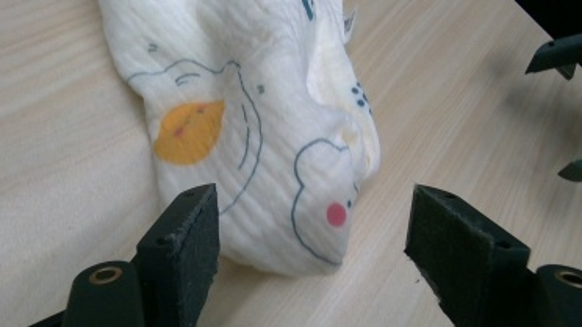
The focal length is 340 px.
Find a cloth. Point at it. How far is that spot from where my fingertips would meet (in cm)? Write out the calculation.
Where the fingertips would meet: at (313, 210), depth ≈ 11.4 cm
Cloth: at (237, 69), depth ≈ 13.0 cm
Forward = object depth - fingertip depth = 13.0 - 11.4 = 1.6 cm
Right of the fingertips ≈ -2.8 cm
Down from the fingertips ≈ -5.3 cm
Total distance = √(forward² + right² + down²) = √(1.6² + (-2.8)² + (-5.3)²) = 6.2 cm
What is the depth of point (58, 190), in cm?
12.9
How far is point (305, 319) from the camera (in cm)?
14.6
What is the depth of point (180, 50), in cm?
14.7
